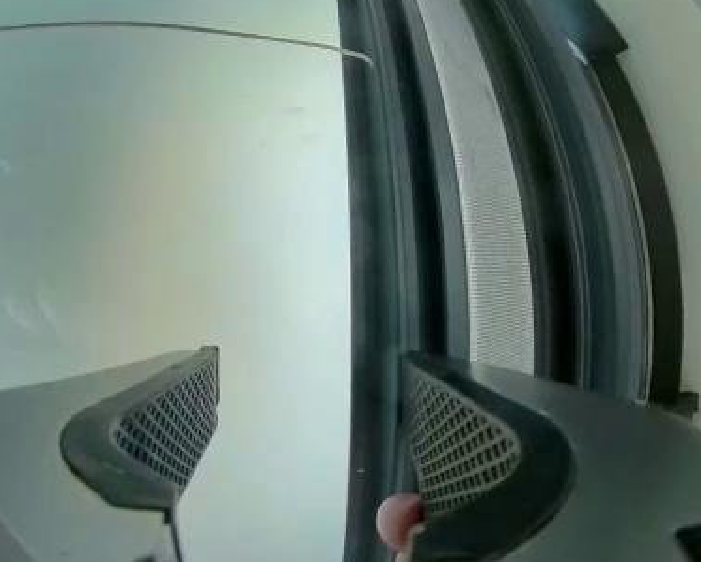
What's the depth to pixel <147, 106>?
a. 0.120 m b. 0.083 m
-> a
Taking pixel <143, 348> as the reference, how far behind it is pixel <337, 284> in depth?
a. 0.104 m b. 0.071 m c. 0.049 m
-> c
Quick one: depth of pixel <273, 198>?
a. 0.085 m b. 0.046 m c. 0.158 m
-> c
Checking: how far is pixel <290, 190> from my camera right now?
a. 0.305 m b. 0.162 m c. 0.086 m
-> b
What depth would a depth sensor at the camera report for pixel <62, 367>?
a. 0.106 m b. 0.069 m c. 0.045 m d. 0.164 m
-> a
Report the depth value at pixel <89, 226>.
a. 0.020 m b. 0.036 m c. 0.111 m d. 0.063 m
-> c
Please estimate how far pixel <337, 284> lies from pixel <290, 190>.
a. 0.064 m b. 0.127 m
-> a
